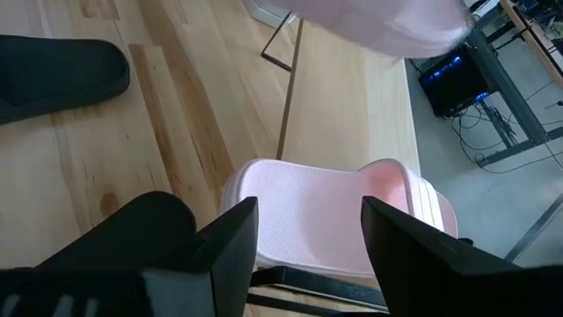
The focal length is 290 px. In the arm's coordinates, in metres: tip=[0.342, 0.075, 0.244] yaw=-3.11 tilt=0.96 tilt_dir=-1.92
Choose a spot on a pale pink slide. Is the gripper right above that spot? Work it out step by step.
Pale pink slide: at (310, 196)
Going straight down, the gripper lands at: (186, 277)
Offset right in the picture ≈ 0.050 m
Offset up in the picture ≈ 0.042 m
Picture right, in the arm's axes = (cos(yaw), sin(yaw)) = (cos(-3.11), sin(-3.11)) = (-1.000, -0.032)
Picture up, in the arm's axes = (-sin(yaw), cos(yaw)) = (0.032, -1.000)
Move = offset right × picture right + offset up × picture up = 0.050 × (-1.000, -0.032) + 0.042 × (0.032, -1.000) = (-0.049, -0.044) m
Target = tip + move = (0.342, 0.075) + (-0.049, -0.044) = (0.293, 0.031) m
Distance to move = √((-0.049)² + (-0.044)²) = 0.066 m
Lined up (within 0.02 m)? 0.066 ≥ 0.02, so no
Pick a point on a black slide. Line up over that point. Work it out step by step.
Black slide: at (62, 74)
Going straight down, the gripper lands at: (186, 277)
Offset right in the picture ≈ -0.171 m
Offset up in the picture ≈ 0.188 m
Picture right, in the arm's axes = (cos(yaw), sin(yaw)) = (cos(-3.11), sin(-3.11)) = (-1.000, -0.032)
Picture up, in the arm's axes = (-sin(yaw), cos(yaw)) = (0.032, -1.000)
Move = offset right × picture right + offset up × picture up = -0.171 × (-1.000, -0.032) + 0.188 × (0.032, -1.000) = (0.177, -0.183) m
Target = tip + move = (0.342, 0.075) + (0.177, -0.183) = (0.519, -0.108) m
Distance to move = √(0.177² + (-0.183)²) = 0.255 m
Lined up before the move (within 0.02 m)? 0.255 ≥ 0.02, so no
